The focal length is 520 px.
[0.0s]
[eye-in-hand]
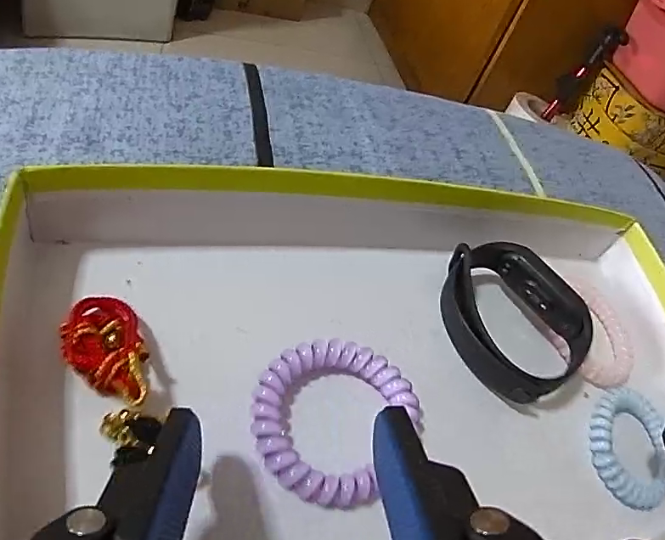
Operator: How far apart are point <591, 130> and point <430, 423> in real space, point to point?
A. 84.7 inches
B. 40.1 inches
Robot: B
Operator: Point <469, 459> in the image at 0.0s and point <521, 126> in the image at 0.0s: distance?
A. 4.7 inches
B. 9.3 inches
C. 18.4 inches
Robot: B
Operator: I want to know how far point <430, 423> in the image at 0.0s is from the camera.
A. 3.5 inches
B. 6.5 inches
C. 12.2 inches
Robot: B
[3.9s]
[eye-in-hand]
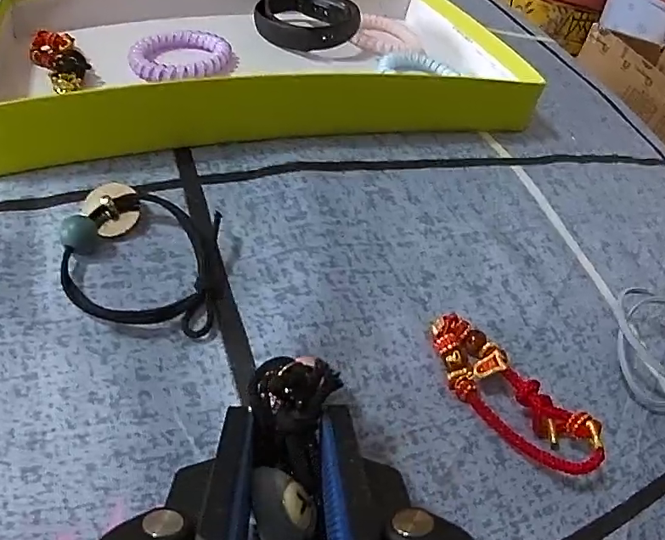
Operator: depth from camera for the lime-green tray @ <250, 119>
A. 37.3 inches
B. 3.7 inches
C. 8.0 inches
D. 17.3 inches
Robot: C
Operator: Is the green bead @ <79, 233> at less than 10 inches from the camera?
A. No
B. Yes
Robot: B
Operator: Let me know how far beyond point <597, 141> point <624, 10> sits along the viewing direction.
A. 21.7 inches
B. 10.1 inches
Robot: A
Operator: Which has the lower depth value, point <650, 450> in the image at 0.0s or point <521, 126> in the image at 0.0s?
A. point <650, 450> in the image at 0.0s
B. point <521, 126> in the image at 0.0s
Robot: A
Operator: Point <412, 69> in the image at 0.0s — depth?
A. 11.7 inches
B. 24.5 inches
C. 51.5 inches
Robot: C
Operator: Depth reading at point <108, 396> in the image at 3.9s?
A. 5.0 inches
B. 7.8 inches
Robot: A
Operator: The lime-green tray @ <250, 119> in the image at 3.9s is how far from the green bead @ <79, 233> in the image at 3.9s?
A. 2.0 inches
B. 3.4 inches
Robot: B
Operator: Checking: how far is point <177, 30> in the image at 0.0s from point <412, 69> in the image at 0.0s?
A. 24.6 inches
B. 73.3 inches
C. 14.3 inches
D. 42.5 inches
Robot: A
